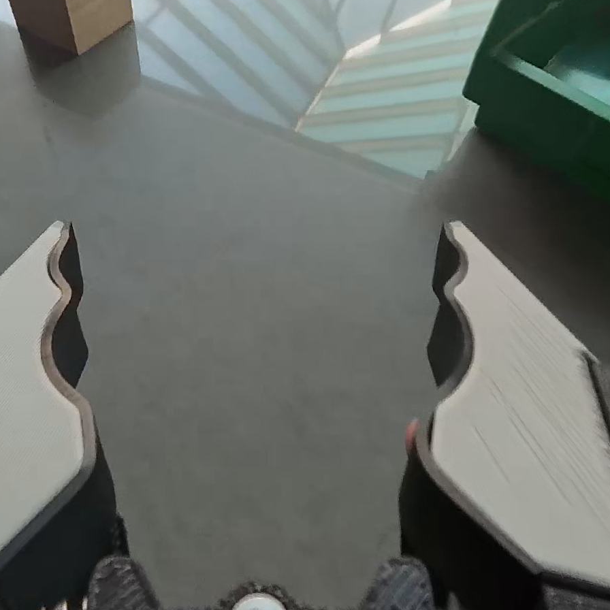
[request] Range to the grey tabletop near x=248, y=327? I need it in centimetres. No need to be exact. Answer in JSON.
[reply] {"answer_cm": 23}
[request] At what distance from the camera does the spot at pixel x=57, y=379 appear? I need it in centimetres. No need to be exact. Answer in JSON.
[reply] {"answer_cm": 8}
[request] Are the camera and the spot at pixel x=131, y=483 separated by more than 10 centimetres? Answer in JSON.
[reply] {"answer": true}
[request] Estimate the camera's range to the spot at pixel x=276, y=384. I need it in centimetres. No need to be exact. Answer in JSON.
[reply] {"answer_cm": 22}
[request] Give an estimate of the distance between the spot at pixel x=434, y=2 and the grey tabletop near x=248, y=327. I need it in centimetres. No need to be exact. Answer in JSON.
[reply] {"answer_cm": 29}
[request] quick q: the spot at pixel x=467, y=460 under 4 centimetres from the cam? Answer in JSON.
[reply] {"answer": false}
